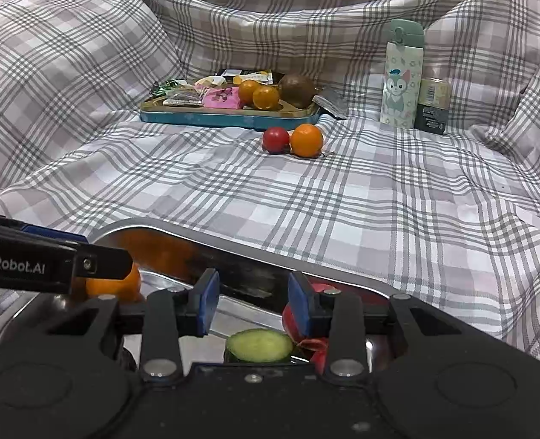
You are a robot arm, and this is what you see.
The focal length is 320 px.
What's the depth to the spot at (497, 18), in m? The camera is separated from the spot at (497, 18) by 0.345 m.
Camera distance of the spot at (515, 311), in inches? The camera is separated from the spot at (515, 311) by 7.1 in.
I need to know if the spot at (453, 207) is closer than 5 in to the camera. No.
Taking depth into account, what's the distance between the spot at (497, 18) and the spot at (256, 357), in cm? Taking depth into account, the spot at (497, 18) and the spot at (256, 357) are 58.8 cm apart.
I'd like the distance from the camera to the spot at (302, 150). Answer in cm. The spot at (302, 150) appears at a camera distance of 37.5 cm.
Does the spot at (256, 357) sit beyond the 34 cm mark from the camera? No.
